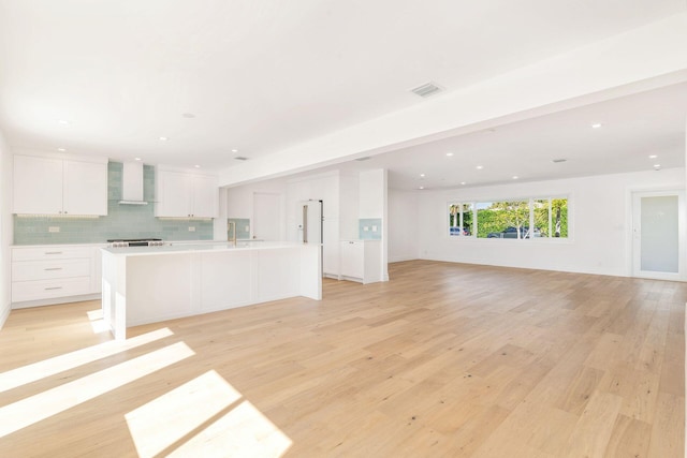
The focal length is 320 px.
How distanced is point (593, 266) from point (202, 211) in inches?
382

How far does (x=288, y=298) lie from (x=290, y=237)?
11.7ft

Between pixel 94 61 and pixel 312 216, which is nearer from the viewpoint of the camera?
pixel 94 61

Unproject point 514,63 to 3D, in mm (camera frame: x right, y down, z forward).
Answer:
(1377, -1329, 2598)

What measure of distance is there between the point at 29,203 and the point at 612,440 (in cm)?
765

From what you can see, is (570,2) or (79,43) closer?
(570,2)

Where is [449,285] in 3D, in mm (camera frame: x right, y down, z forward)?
(2168, 1167, 6625)

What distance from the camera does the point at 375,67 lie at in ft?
8.71

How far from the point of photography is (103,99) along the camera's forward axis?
10.8 feet

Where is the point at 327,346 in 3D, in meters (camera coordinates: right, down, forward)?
(-0.16, 1.18, 3.23)

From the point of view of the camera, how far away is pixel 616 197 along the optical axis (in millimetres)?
7973

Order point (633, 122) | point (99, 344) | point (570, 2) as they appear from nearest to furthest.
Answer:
point (570, 2)
point (99, 344)
point (633, 122)

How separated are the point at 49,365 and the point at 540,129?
5.95 m

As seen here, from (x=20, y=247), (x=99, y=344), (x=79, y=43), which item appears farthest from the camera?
(x=20, y=247)

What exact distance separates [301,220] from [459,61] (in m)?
6.31

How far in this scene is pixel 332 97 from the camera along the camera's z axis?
3.27 meters

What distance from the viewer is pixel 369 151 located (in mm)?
4168

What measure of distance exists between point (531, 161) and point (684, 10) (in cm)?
465

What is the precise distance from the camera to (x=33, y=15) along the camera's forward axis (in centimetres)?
199

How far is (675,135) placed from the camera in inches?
180

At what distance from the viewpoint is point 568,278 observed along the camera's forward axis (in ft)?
24.9

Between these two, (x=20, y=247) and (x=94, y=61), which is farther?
(x=20, y=247)

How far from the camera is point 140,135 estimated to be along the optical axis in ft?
15.0
